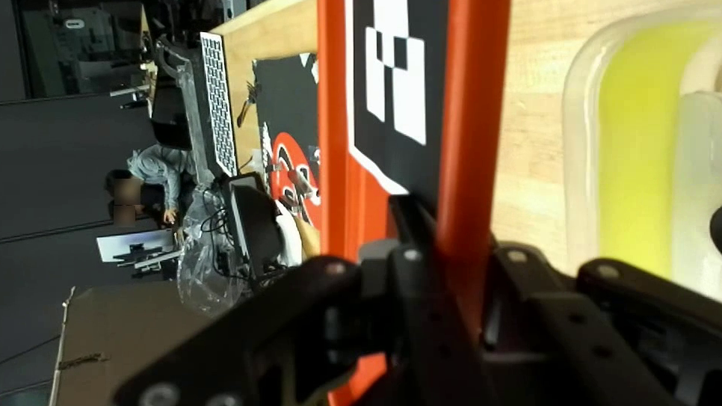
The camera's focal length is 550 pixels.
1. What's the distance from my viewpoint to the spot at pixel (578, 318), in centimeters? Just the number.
10.1
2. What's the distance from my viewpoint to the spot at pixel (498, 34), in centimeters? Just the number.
10.8
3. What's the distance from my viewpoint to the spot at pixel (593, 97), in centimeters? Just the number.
21.3
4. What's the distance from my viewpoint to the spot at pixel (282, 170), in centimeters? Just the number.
78.4
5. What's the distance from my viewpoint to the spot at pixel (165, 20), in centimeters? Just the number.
464.6
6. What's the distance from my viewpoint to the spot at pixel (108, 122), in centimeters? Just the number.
468.8
